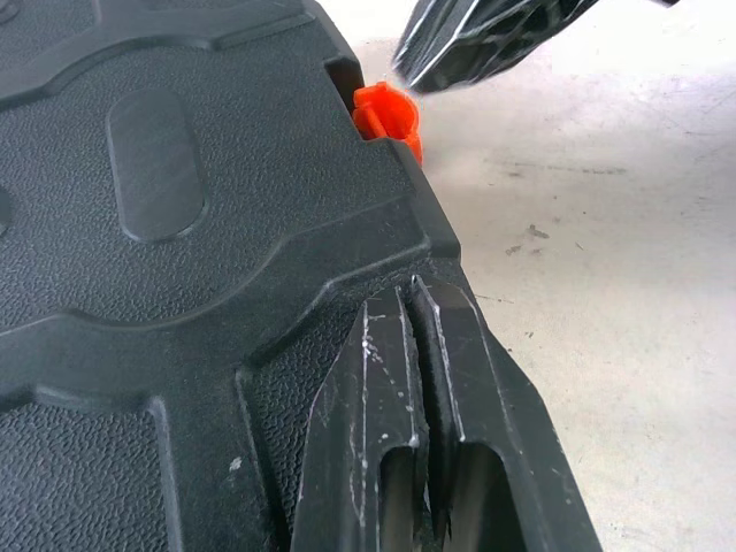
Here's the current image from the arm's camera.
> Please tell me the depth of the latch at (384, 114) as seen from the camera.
From the lens, the latch at (384, 114) is about 138 millimetres away.
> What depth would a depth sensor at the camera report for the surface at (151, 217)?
As far as I can tell, the surface at (151, 217) is 113 millimetres from the camera.
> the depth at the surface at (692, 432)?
The surface at (692, 432) is at a depth of 128 millimetres.
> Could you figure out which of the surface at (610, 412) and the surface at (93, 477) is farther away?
In terms of distance to the camera, between the surface at (610, 412) and the surface at (93, 477) the larger belongs to the surface at (610, 412).
